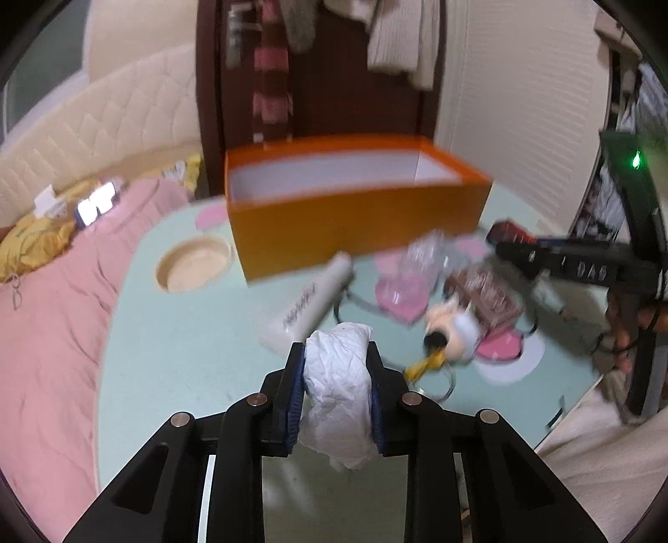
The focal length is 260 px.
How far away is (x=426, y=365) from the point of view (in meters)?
0.136

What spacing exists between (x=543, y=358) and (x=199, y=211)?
14.81 inches

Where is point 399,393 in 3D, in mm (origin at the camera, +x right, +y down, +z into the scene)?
(22, 36, 78)

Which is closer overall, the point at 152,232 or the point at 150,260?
the point at 150,260

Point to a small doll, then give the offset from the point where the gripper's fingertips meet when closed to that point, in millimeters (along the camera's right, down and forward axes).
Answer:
[451, 330], offset (65, -9, 0)

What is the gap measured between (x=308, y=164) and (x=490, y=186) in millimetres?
190

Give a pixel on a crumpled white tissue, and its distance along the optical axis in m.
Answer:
(338, 388), 0.087 m

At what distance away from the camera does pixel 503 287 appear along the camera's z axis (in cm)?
16.7

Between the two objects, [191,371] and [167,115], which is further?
[167,115]

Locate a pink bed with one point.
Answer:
(54, 317)

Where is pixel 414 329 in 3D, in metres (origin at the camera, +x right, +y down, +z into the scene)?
(0.054, 0.030, 0.165)

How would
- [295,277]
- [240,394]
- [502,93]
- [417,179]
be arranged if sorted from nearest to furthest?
[240,394] < [295,277] < [417,179] < [502,93]

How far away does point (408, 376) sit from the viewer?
0.452 feet

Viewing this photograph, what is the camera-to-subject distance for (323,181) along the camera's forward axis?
0.279 metres

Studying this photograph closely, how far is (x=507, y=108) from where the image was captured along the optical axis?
474 mm

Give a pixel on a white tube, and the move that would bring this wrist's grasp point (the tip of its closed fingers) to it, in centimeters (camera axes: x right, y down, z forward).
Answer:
(309, 305), offset (-1.5, -2.2, 2.9)

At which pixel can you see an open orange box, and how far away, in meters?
(355, 221), 0.180 meters

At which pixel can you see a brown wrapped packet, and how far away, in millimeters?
(489, 296), 160 millimeters

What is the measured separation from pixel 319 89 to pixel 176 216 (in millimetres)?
634

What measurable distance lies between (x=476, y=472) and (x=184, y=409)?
0.477 ft

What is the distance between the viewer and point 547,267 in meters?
0.125

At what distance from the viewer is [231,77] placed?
0.528 m

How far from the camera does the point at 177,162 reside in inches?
24.92
